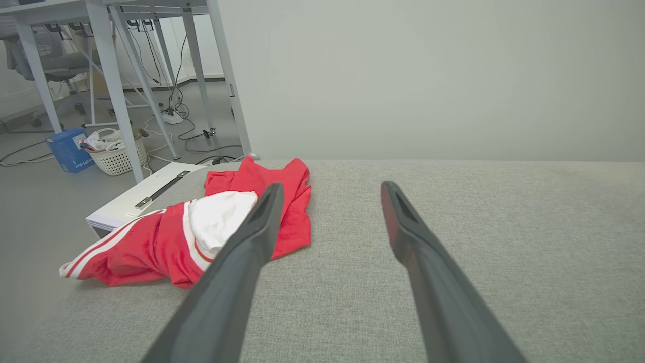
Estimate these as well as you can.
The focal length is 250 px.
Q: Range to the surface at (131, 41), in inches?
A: Approximately 41.3 in.
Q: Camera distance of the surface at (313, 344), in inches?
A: Looks like 8.0 in.
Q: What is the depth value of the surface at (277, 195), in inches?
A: 3.7 in from the camera.
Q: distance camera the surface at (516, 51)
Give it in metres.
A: I'd estimate 0.516 m.
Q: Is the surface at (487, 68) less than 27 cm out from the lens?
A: No.
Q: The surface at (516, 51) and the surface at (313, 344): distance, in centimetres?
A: It's about 66.9 cm.
